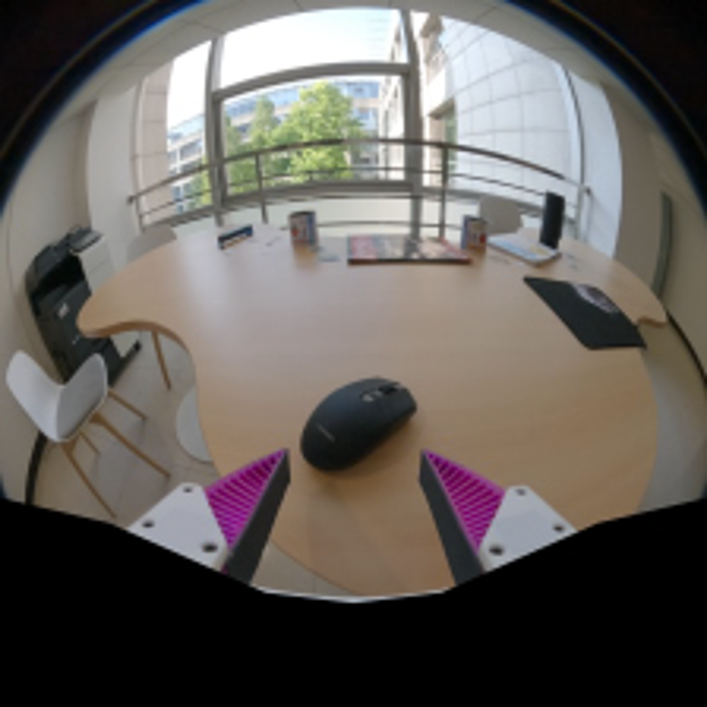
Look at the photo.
Measured from the camera, the black mouse is 20.7 cm away.
Looking through the camera, the railing near <269, 181> is about 167.1 cm away.
The black mouse is roughly 5.5 cm across.
